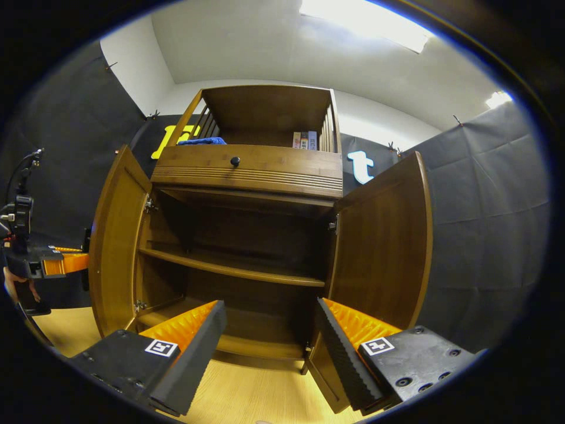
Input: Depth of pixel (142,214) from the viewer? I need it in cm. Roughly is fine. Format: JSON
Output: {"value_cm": 43}
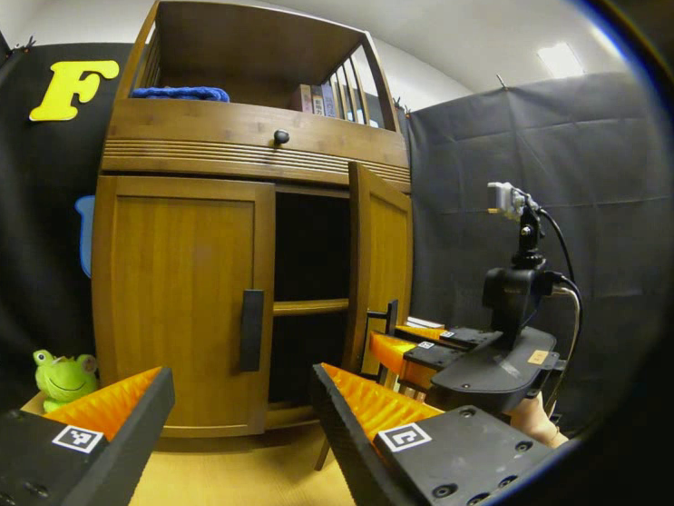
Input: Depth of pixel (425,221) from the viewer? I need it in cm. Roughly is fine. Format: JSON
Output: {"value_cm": 140}
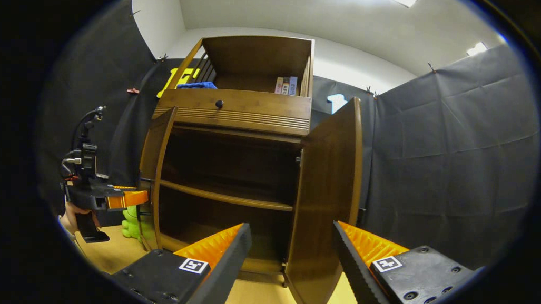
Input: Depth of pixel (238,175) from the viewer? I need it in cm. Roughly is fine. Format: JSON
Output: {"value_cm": 81}
